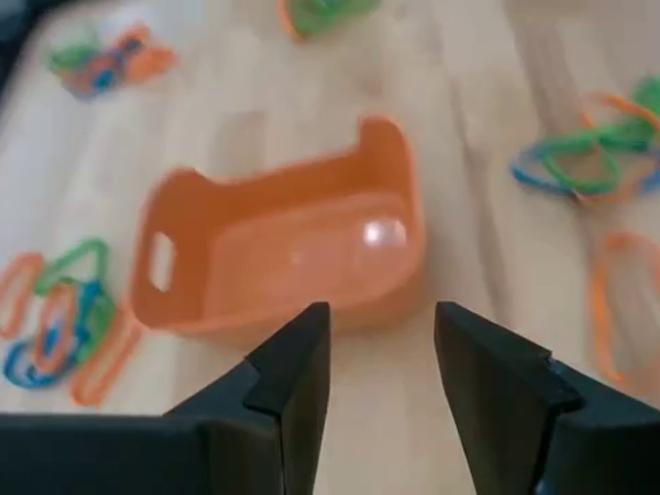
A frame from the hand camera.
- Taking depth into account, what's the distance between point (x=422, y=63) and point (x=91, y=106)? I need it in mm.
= 331
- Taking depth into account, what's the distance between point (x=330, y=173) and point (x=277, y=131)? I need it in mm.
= 96
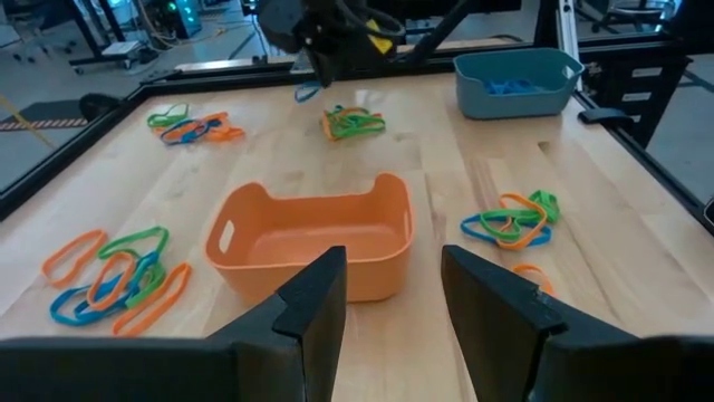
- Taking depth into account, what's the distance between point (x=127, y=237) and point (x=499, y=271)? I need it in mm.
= 391
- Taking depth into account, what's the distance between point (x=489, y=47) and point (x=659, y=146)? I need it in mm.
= 1695
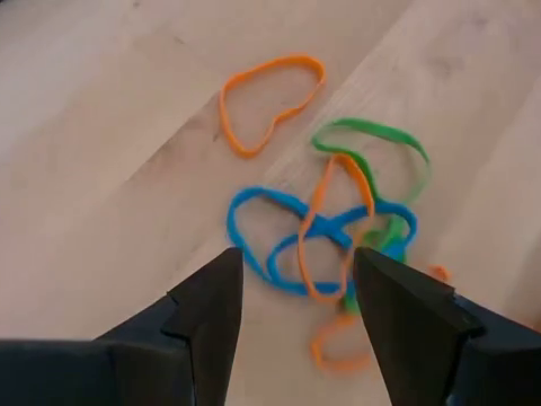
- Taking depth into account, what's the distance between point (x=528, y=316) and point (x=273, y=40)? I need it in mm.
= 198
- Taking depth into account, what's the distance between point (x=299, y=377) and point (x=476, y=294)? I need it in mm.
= 100
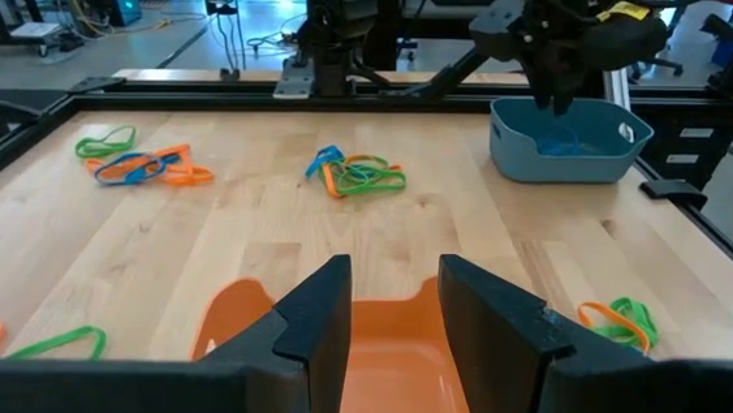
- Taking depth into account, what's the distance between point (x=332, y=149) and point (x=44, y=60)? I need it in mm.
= 4067
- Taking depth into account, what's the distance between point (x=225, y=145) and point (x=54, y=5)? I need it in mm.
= 4749
